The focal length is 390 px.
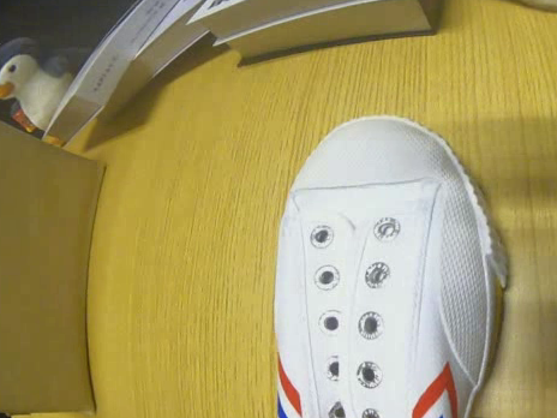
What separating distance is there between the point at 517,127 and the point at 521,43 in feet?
0.228

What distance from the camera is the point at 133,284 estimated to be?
1.023 ft

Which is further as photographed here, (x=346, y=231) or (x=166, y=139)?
(x=166, y=139)

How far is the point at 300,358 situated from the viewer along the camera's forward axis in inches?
5.12

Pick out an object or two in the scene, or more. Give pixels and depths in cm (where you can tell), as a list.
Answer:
- white canvas shoe [381,297]: 11.9 cm
- brown cardboard storage box [17,270]

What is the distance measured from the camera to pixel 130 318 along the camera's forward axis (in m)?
0.306

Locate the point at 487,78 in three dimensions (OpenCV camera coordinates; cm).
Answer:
(10.3, -8.7, 18.3)

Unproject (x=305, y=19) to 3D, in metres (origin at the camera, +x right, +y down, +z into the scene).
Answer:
(0.004, -0.142, 0.234)

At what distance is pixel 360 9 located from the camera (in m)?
0.212

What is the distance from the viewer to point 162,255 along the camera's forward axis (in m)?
0.294

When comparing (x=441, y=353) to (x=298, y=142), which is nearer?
(x=441, y=353)

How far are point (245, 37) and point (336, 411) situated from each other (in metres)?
0.271

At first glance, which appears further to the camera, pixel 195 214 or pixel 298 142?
pixel 195 214

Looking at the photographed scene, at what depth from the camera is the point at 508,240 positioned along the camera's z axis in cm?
15.0

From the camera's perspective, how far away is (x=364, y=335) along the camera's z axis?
0.119 m

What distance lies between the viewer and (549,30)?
0.171m

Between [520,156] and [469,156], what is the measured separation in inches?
0.98

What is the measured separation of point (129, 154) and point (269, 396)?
0.300 meters
